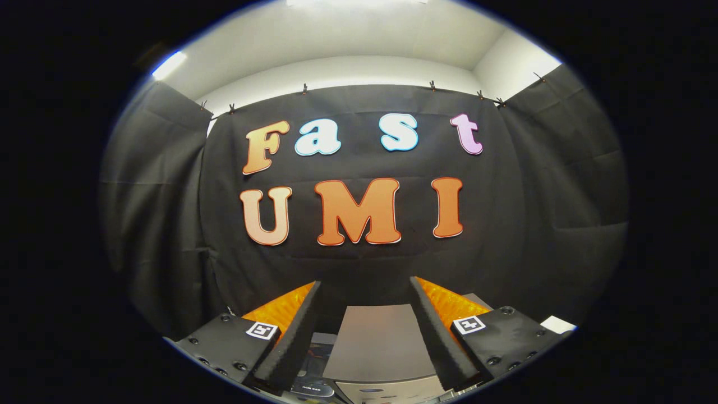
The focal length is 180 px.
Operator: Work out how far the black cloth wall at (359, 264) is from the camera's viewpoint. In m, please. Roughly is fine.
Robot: approx. 0.78 metres
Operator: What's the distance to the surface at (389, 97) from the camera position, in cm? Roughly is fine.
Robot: approx. 84 centimetres
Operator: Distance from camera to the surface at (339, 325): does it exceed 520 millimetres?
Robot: yes
